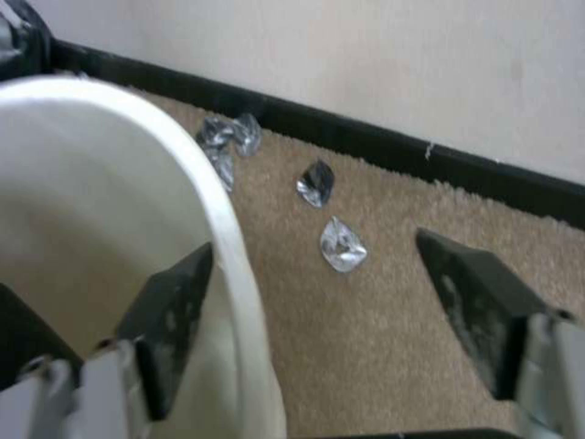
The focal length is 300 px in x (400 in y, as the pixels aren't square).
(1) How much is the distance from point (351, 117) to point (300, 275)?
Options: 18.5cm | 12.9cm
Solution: 18.5cm
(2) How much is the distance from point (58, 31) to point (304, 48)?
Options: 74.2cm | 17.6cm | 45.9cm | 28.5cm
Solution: 45.9cm
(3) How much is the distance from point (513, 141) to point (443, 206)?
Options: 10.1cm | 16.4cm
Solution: 10.1cm
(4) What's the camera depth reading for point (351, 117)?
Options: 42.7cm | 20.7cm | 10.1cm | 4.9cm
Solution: 42.7cm
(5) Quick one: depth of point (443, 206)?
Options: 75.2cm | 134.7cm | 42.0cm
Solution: 42.0cm
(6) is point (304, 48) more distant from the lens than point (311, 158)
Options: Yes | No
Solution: No
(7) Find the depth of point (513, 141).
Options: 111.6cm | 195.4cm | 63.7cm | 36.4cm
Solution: 36.4cm
